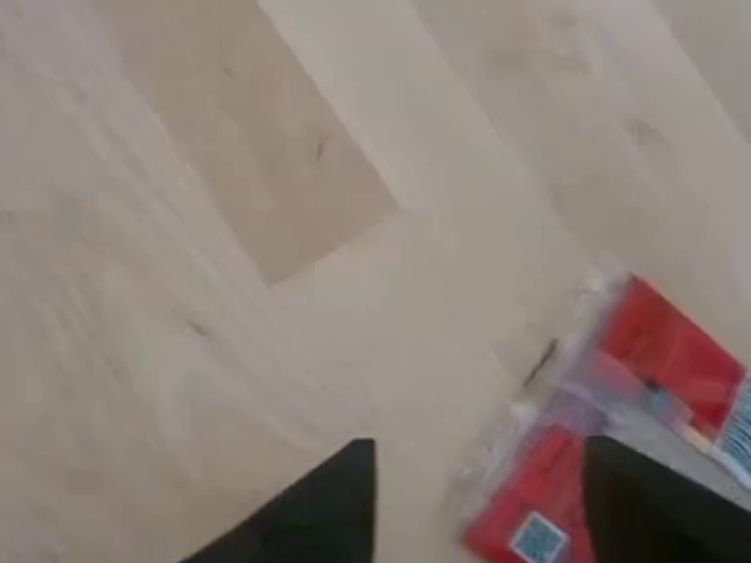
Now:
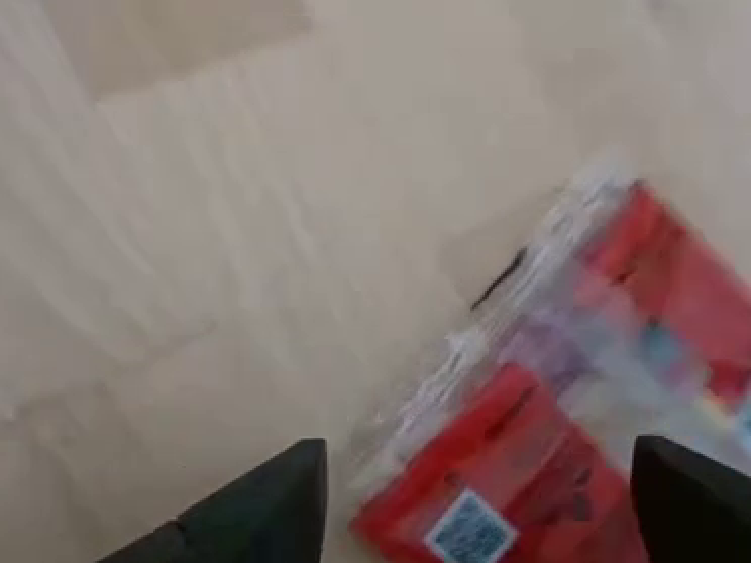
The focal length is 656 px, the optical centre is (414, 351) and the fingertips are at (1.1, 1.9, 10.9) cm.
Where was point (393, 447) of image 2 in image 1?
[482, 487]
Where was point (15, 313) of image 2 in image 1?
[247, 430]
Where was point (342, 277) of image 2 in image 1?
[436, 379]
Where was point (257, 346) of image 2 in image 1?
[388, 432]
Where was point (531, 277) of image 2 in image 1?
[563, 359]
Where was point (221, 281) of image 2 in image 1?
[362, 393]
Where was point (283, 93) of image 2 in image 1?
[388, 259]
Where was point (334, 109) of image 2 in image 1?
[421, 265]
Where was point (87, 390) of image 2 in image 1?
[289, 470]
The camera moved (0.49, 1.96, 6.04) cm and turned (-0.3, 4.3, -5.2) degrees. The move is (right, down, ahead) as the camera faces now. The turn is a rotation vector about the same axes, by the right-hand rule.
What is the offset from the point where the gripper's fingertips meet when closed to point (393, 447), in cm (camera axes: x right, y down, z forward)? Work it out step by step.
Match in image 1: (482, 487)
Lens distortion: small
Without the rotation = (482, 487) rotated by (0.3, -4.3, 5.2) degrees = (420, 486)
Parallax in y = 486 − 447 = 39 px
Pixels from centre = 486 − 351 = 135 px
Depth = (focal length × move down − pixels from centre × move ahead) / parallax = (656 × 1.96 − 135 × 6.04) / 39 = (1285.76 − 815.4) / 39 = 470.36 / 39 = 12.1 cm
Right of the camera = (x − centre x) × depth / focal length = (393 − 414) × 12.1 / 656 = -0.4 cm
Down from the camera = (y − centre y) × depth / focal length = (447 − 351) × 12.1 / 656 = 1.8 cm
Offset = (right, down, depth) − fingertips = (-0.4, 1.8, 12.1) − (1.1, 1.9, 10.9) = (-1.5, -0.1, 1.2) cm
If I closed now, would that point be between the fingertips? maybe
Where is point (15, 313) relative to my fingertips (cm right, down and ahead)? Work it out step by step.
Match in image 1: (247, 430)
Lens distortion: small
Without the rotation = (247, 430) rotated by (0.3, -4.3, 5.2) degrees = (187, 410)
Parallax in x = 187 − 15 = 172 px
Pixels from centre = 187 − 414 = -227 px
Depth = (focal length × move right − pixels from centre × move ahead) / parallax = (656 × 0.49 − (-227) × 6.04) / 172 = (321.44 − (-1371.08)) / 172 = 1692.52 / 172 = 9.8 cm
Right of the camera = (x − centre x) × depth / focal length = (15 − 414) × 9.8 / 656 = -6.0 cm
Down from the camera = (y − centre y) × depth / focal length = (313 − 351) × 9.8 / 656 = -0.6 cm
Offset = (right, down, depth) − fingertips = (-6.0, -0.6, 9.8) − (1.1, 1.9, 10.9) = (-7.1, -2.5, -1.1) cm
If I closed now, would that point be between the fingertips? no
